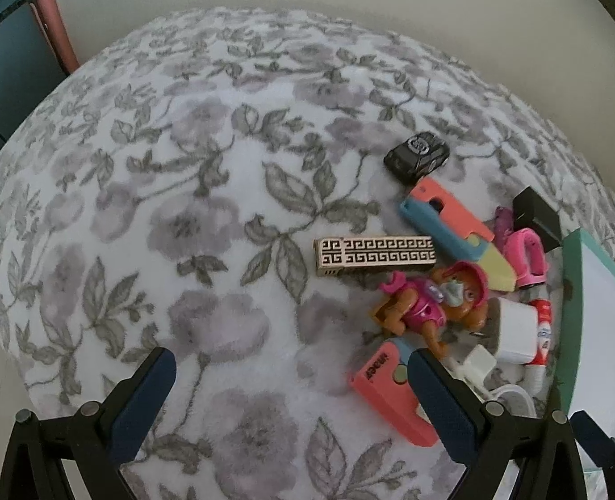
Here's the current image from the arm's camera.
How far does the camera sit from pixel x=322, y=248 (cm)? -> 16.7
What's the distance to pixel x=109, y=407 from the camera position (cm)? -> 5.6
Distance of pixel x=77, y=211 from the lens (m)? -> 0.189
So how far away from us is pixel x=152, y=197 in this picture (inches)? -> 7.7
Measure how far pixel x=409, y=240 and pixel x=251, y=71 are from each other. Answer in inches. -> 10.5
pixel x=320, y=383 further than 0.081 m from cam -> Yep
